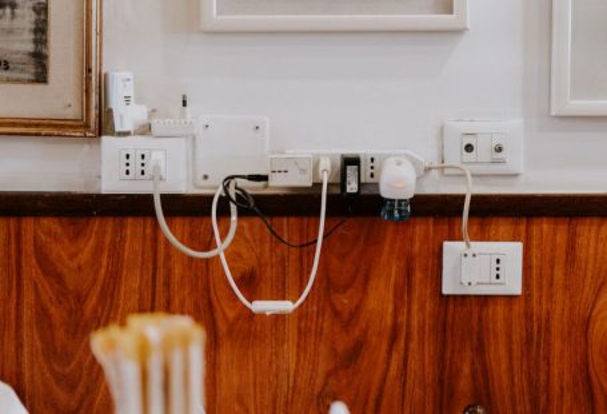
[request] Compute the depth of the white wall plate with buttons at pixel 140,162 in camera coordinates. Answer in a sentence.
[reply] From the viewpoint of this photo, the white wall plate with buttons at pixel 140,162 is 1.46 meters away.
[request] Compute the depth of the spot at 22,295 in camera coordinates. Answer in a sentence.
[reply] From the viewpoint of this photo, the spot at 22,295 is 1.46 meters away.
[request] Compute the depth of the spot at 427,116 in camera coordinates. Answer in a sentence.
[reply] From the viewpoint of this photo, the spot at 427,116 is 1.47 meters away.
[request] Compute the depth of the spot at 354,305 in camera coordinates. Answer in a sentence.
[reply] From the viewpoint of this photo, the spot at 354,305 is 1.47 meters away.
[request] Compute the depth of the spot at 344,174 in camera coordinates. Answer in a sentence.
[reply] From the viewpoint of this photo, the spot at 344,174 is 1.43 meters away.
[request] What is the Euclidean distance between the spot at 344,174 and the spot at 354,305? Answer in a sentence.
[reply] The spot at 344,174 and the spot at 354,305 sit about 0.19 meters from each other.
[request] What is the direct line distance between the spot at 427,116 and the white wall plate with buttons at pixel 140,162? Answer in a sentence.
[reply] The spot at 427,116 and the white wall plate with buttons at pixel 140,162 are 0.42 meters apart.
